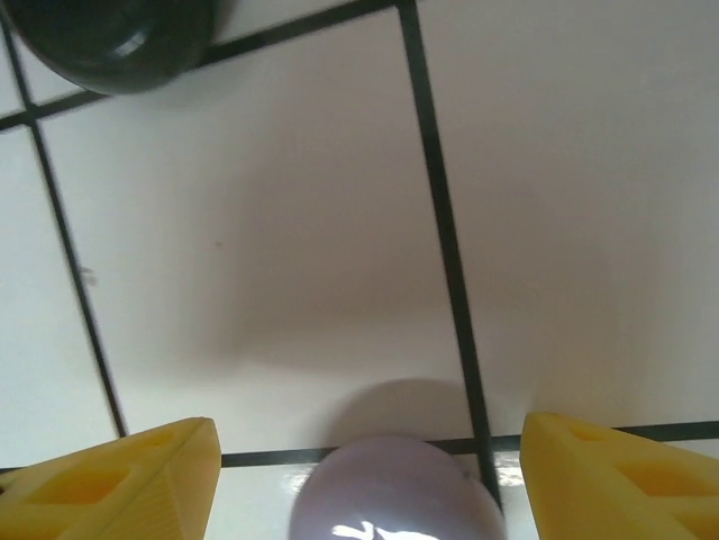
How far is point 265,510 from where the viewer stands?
0.120 meters

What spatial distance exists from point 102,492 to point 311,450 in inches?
2.05

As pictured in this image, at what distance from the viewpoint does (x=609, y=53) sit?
8.4cm

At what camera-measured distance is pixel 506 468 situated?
4.05 inches

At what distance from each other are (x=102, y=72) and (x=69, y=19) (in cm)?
1.0

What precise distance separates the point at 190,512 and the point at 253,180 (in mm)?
70

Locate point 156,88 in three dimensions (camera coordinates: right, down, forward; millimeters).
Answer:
(-45, -42, 99)

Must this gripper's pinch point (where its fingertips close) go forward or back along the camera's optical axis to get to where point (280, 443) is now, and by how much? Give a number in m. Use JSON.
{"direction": "forward", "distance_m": 0.022}

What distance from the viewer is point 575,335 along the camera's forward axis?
0.310ft

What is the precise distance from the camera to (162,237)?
11.3cm

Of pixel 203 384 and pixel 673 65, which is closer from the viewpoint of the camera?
pixel 673 65

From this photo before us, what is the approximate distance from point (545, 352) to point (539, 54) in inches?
2.42

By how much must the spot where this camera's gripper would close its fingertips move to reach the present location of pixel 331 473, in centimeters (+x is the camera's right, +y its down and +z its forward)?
(-0.8, 1.1, 0.9)

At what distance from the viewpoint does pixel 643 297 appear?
0.090 m

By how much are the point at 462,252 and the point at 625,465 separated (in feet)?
0.159

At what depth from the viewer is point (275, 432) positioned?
11.5 centimetres

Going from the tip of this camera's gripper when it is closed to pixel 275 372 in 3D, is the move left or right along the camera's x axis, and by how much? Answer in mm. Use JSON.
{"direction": "left", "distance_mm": 23}

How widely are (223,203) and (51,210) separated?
52 mm

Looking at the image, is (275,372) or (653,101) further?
(275,372)

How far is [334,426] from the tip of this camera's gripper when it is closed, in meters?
0.020

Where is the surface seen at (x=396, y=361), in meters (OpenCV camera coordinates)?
(0.009, 0.020, 0.104)

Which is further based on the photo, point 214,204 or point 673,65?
point 214,204

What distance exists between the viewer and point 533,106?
89mm

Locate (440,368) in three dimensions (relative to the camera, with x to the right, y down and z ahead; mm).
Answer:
(19, 22, 102)

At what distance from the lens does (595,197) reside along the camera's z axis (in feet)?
0.292
